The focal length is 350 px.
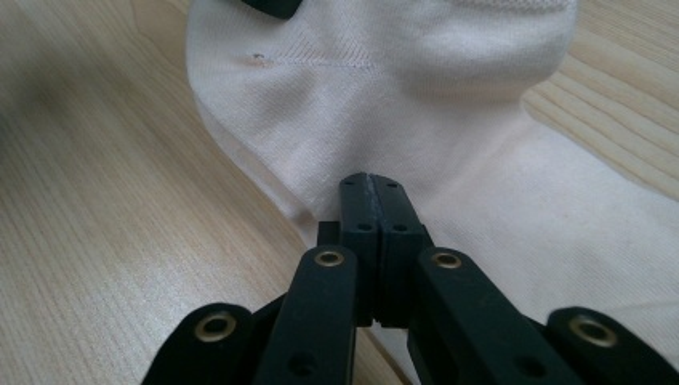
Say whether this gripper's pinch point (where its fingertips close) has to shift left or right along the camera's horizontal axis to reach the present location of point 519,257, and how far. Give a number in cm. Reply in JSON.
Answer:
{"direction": "right", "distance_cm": 4.1}

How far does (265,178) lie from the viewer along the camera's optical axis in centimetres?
11.1

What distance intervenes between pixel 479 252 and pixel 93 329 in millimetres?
115

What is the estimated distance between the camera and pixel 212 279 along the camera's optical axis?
4.28 inches

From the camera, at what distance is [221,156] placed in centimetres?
13.0

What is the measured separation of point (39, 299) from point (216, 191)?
2.47 inches

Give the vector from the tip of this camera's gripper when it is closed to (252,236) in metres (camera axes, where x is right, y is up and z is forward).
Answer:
(-0.037, -0.008, 0.002)

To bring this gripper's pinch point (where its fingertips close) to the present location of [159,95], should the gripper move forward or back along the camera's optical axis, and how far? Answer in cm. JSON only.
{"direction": "forward", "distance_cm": 3.4}

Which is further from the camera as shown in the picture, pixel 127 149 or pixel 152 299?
pixel 127 149

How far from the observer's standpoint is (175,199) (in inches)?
4.82

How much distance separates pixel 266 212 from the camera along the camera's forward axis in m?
0.119

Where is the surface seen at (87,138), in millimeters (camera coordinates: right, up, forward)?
(-100, 21, 137)

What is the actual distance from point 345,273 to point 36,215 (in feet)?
0.406

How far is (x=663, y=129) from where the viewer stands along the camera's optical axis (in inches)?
4.99

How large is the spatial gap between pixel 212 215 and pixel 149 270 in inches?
1.00

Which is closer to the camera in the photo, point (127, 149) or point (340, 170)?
point (340, 170)

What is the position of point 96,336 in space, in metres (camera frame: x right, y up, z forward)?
(-0.072, -0.043, 0.102)

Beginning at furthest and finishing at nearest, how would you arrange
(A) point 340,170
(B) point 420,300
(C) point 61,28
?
(C) point 61,28
(A) point 340,170
(B) point 420,300

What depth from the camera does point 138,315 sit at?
105mm

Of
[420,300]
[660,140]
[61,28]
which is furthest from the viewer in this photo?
[61,28]

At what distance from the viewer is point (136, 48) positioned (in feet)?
0.525

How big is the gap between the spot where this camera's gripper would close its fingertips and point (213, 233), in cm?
5.1

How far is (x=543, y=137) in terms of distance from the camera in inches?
4.81

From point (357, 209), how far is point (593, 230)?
0.083 meters

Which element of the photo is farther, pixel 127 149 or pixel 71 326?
pixel 127 149

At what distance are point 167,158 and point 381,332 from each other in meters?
0.099

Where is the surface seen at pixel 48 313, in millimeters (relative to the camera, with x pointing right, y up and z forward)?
(-89, -37, 106)
